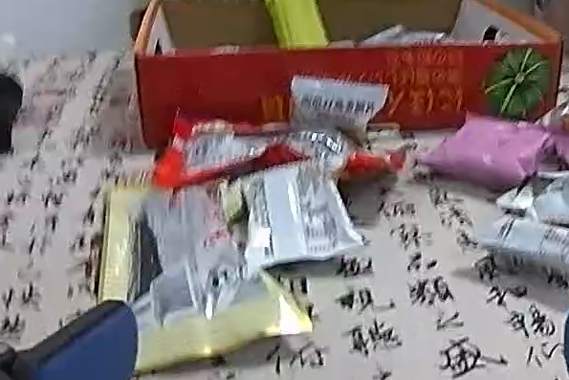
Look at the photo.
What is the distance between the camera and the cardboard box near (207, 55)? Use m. 0.477
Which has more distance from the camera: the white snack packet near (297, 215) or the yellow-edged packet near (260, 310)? white snack packet
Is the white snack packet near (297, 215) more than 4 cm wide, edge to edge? Yes
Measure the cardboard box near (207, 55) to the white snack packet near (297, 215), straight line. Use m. 0.160
